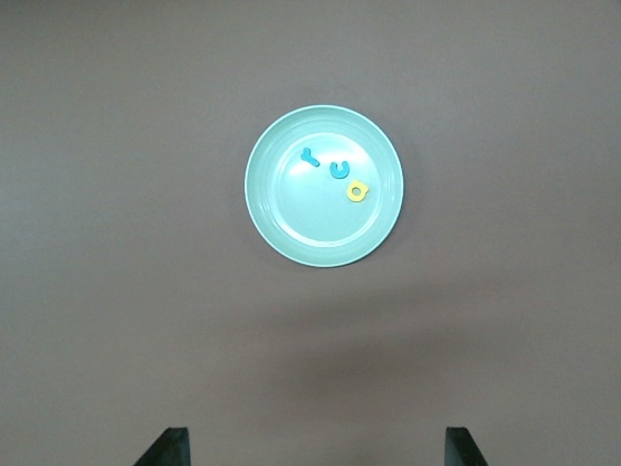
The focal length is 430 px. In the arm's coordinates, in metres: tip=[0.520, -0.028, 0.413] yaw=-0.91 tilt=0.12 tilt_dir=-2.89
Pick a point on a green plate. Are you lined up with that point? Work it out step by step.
Green plate: at (309, 212)
Spot straight below the gripper: (353, 258)
Gap right in the picture ≈ -0.056 m
Gap up in the picture ≈ 0.059 m
Picture right, in the arm's axes = (cos(yaw), sin(yaw)) = (cos(-0.91), sin(-0.91)) = (0.614, -0.790)
Picture up, in the arm's axes = (-sin(yaw), cos(yaw)) = (0.790, 0.614)
Move = gap right * picture right + gap up * picture up = -0.056 * (0.614, -0.790) + 0.059 * (0.790, 0.614) = (0.012, 0.080) m
Goal = tip + move = (0.520, -0.028) + (0.012, 0.080) = (0.532, 0.052) m
Length of the move = sqrt(0.012^2 + 0.080^2) = 0.081 m
Lined up (within 0.02 m)? 0.081 >= 0.02, so no
